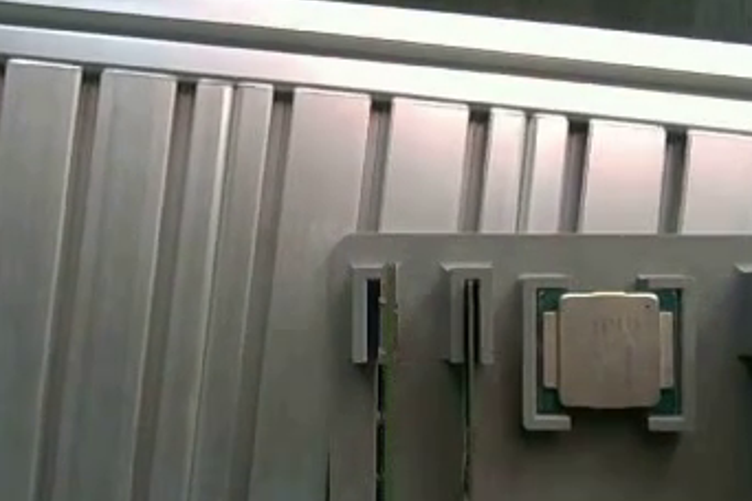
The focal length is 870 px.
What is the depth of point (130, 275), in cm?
35.1
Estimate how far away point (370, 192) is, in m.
0.352
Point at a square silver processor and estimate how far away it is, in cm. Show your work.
Position in the image: (610, 330)
Opposite edges: (610, 293), (610, 407)
Size in pixels = 407 - 293 = 114 px
Real size ≈ 4.3 cm
Distance from the camera = focal length × real size / size in pixels = 870 × 4.3 / 114 = 32.8 cm
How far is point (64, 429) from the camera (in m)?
0.350
